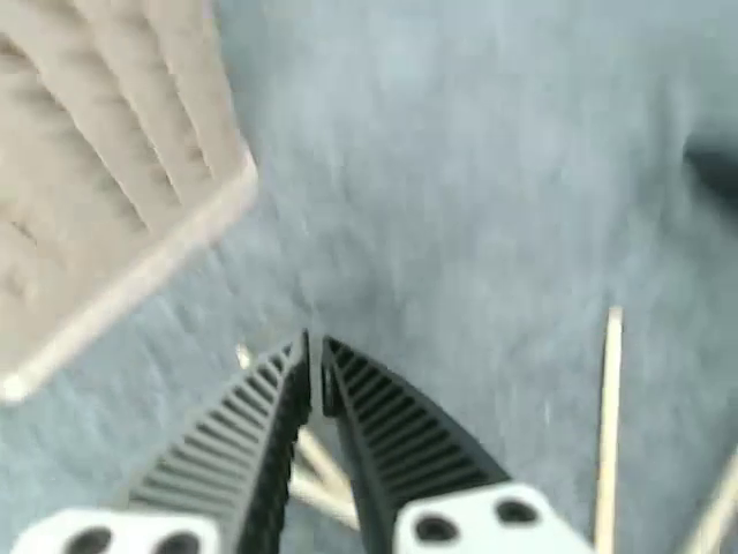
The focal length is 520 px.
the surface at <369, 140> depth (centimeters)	24.2
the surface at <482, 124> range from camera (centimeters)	24.7
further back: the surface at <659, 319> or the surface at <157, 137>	surface at <659, 319>
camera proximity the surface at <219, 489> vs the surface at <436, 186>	surface at <219, 489>
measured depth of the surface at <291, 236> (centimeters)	22.4
